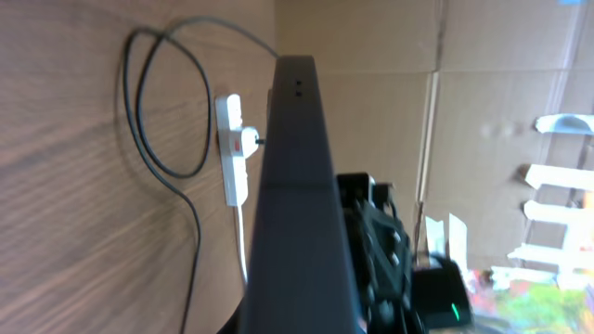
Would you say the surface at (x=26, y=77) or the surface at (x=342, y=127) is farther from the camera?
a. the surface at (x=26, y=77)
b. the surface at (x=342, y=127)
b
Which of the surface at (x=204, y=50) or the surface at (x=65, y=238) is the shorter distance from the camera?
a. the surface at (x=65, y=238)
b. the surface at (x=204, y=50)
a
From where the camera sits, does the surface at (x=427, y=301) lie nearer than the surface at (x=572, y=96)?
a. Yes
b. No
a
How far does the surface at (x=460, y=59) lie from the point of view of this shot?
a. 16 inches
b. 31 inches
b
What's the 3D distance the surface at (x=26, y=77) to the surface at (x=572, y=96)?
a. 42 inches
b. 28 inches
a
